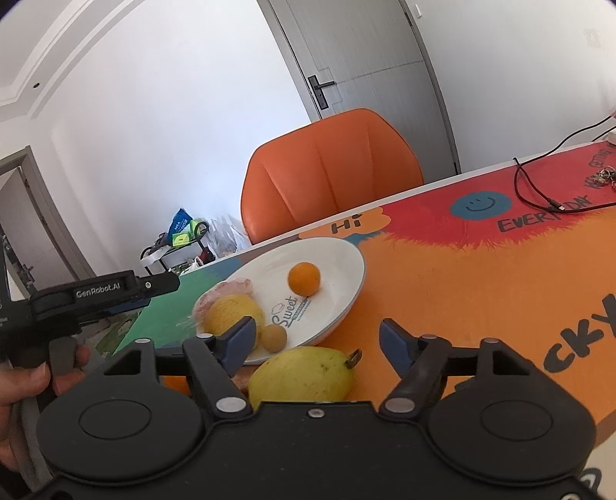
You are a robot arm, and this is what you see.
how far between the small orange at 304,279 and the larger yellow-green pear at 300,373 14.2 cm.
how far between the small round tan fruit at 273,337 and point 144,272 258.7 cm.
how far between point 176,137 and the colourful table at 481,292 207.5 cm.
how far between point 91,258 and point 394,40 307.2 cm.
